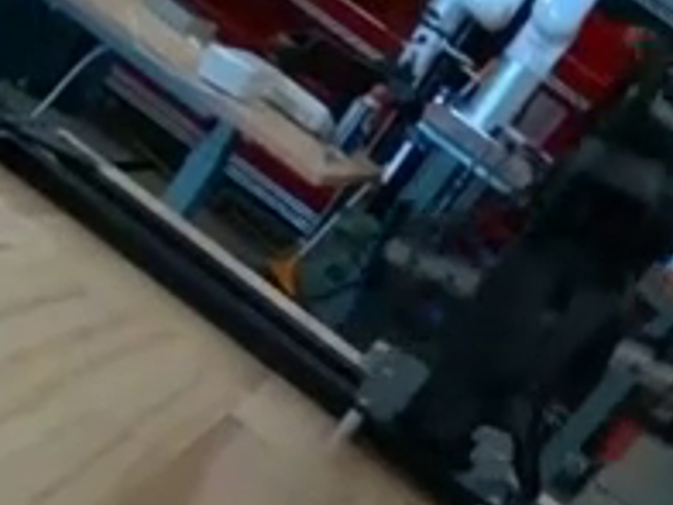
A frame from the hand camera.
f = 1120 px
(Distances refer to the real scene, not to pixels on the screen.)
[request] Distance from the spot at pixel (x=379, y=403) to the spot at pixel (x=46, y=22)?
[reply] Roughly 10.3ft.
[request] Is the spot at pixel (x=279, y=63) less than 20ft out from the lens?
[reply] yes
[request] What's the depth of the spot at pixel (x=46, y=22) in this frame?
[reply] Maybe 12.0ft.
